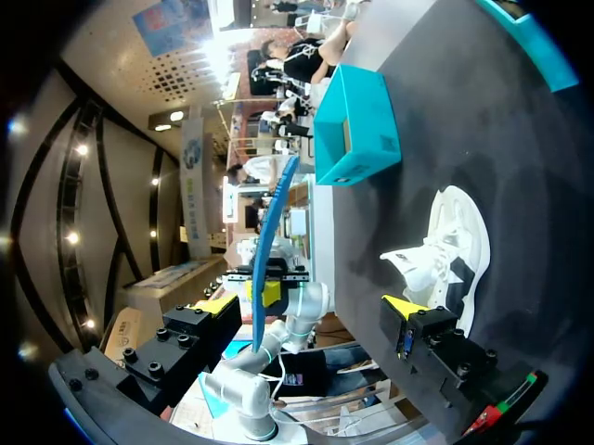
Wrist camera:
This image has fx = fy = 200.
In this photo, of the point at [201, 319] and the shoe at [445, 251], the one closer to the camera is the point at [201, 319].
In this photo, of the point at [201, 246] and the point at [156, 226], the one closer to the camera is the point at [156, 226].
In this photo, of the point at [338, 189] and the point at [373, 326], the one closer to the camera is the point at [373, 326].
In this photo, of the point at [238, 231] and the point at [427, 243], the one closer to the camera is the point at [427, 243].
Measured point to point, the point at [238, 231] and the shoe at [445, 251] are 652.7 centimeters apart.
